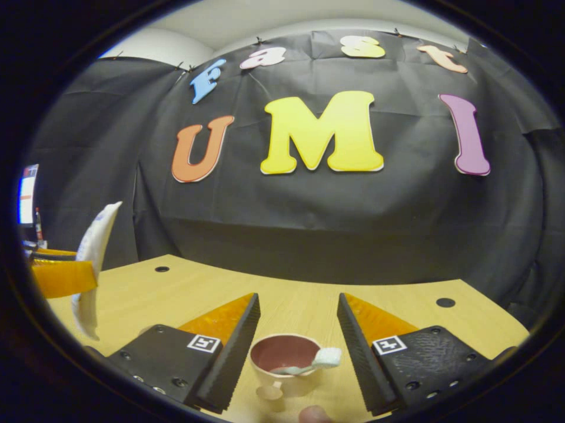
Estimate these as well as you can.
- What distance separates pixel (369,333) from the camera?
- 7.3 cm.
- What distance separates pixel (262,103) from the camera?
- 58.4 cm.
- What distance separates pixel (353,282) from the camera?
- 46.9 cm.
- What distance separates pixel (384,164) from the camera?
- 42.5 cm.
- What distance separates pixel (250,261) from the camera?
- 57.6 cm.
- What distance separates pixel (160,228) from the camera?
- 73.2 cm.
